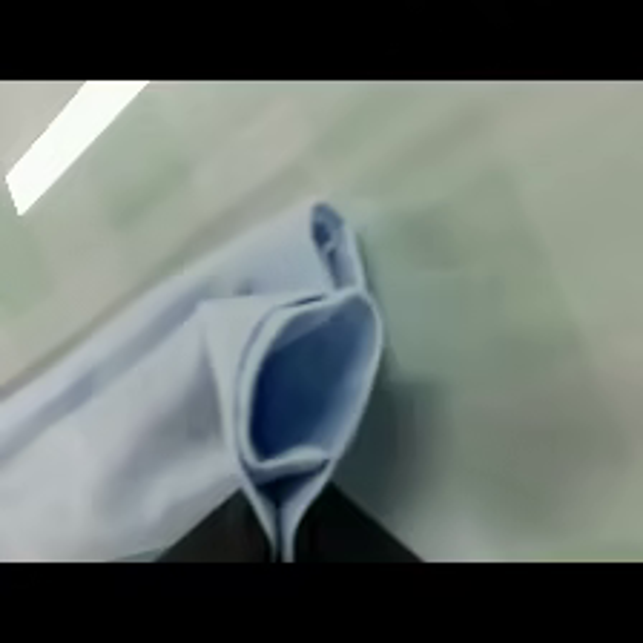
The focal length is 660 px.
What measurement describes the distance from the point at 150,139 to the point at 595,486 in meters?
0.15

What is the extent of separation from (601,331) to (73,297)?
17.0 centimetres

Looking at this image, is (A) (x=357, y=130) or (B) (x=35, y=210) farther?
(B) (x=35, y=210)

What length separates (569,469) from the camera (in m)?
0.14

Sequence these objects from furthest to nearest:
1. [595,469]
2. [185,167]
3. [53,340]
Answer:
[53,340] > [185,167] > [595,469]

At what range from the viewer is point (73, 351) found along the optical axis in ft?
0.74

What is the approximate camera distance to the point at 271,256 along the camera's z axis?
16.4cm

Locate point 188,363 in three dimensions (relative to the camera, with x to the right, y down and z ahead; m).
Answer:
(-0.026, 0.002, 0.186)

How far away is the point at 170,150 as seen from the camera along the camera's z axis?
0.19 meters

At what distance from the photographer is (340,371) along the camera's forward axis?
0.516 feet

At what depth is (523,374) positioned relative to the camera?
0.14 m

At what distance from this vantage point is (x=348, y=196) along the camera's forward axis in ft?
0.52

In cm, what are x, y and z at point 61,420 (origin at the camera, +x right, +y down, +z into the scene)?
(-7.6, 2.2, 22.9)

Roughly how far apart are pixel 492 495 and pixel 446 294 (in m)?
0.05

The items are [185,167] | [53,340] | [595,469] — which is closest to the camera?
[595,469]

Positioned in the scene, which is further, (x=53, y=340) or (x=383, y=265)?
(x=53, y=340)

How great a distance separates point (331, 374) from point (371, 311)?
1.8 cm

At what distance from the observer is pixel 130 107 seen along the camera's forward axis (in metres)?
0.20

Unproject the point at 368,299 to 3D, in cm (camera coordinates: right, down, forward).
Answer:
(2.1, -1.4, 15.5)

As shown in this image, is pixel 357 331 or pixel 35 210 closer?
pixel 357 331

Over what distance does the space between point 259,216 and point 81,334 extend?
92 mm

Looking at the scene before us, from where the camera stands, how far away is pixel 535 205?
0.14m

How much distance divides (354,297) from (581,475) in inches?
2.47
